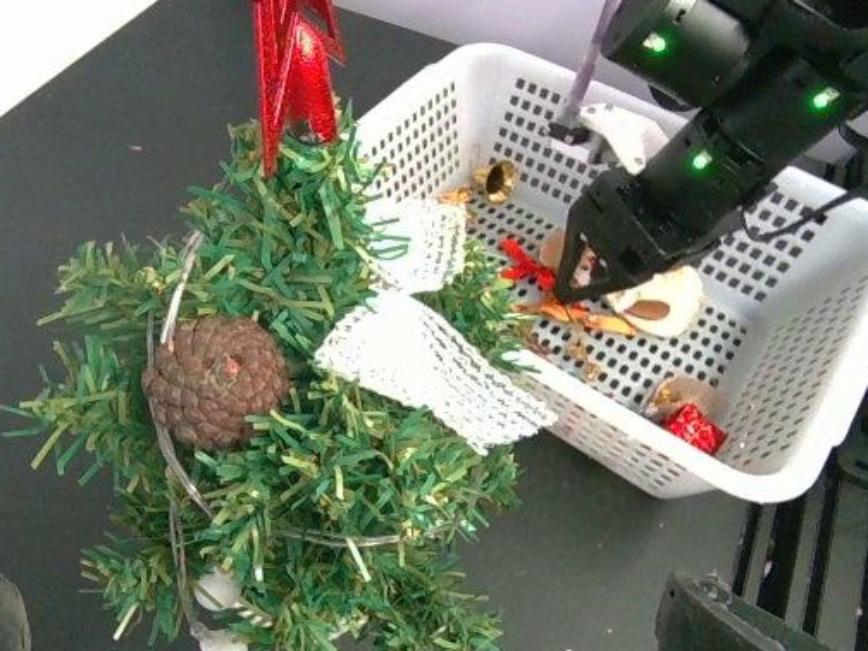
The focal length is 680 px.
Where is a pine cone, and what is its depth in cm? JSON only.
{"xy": [223, 372], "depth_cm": 18.3}
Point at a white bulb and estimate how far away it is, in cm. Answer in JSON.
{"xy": [214, 591], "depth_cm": 20.9}
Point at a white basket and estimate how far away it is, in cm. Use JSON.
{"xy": [789, 334], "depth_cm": 47.2}
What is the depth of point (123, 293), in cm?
21.0
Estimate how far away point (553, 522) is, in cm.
43.5
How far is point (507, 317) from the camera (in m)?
0.230
